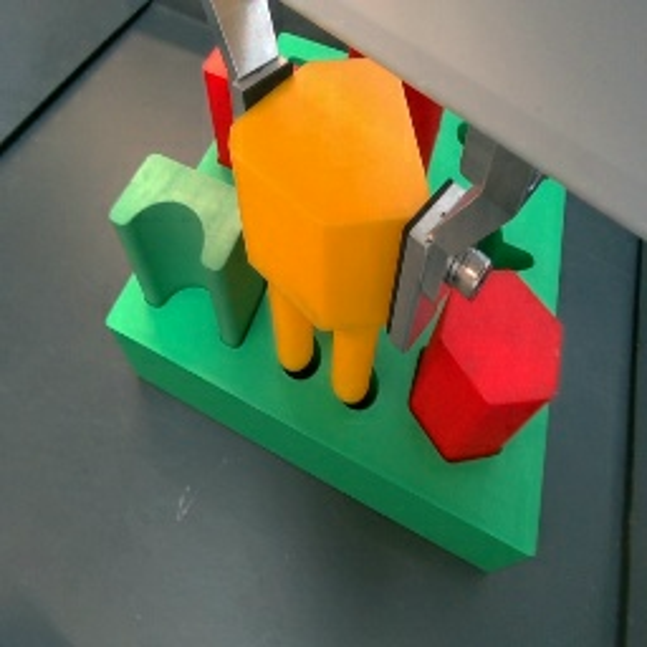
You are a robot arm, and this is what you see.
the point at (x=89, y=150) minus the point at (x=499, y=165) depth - 24.1cm
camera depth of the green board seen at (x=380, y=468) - 18.6cm
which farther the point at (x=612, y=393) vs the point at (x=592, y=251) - the point at (x=592, y=251)
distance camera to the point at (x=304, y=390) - 20.1cm
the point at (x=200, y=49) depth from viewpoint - 39.1cm
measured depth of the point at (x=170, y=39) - 39.7cm
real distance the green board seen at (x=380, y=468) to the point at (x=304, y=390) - 4.7cm
